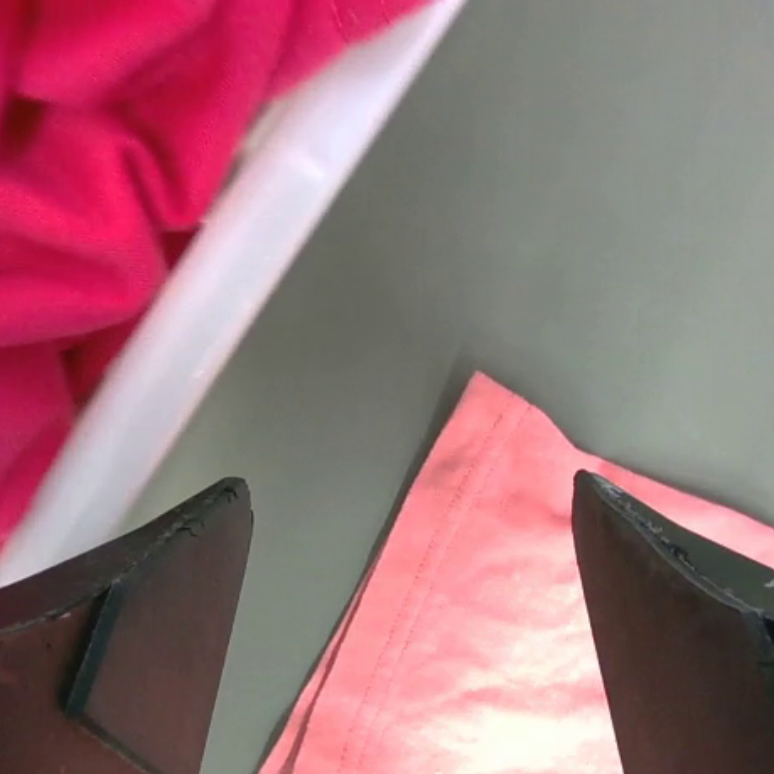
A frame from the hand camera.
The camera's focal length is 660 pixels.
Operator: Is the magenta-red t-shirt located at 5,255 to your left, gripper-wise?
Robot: Yes
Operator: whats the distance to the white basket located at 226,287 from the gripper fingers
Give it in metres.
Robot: 0.067
